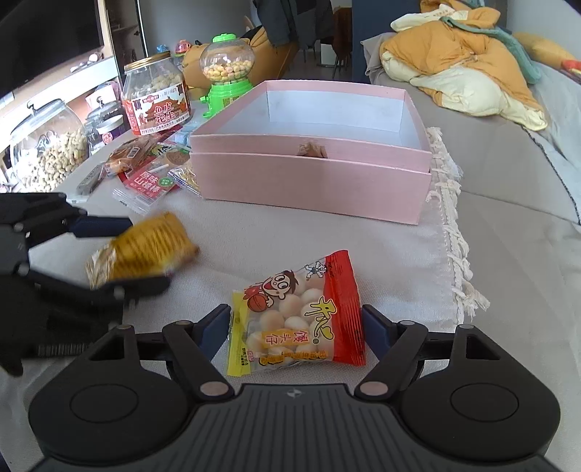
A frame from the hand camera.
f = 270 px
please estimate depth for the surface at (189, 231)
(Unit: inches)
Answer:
8.6 in
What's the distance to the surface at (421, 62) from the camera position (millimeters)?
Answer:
734 mm
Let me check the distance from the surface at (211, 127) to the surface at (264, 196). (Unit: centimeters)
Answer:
8.7 cm
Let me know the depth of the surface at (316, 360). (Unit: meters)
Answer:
0.119 m
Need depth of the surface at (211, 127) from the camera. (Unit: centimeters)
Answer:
22.8 cm
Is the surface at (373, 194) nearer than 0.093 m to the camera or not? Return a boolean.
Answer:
False
